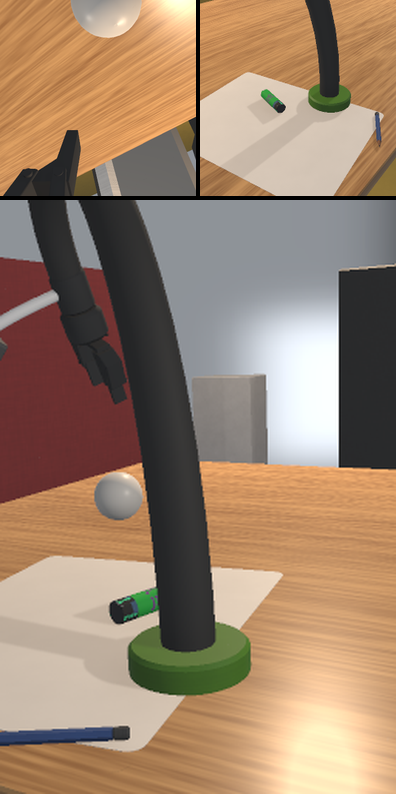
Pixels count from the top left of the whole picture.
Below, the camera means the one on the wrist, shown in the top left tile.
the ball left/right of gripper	Left.
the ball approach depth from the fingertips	4.0 in.
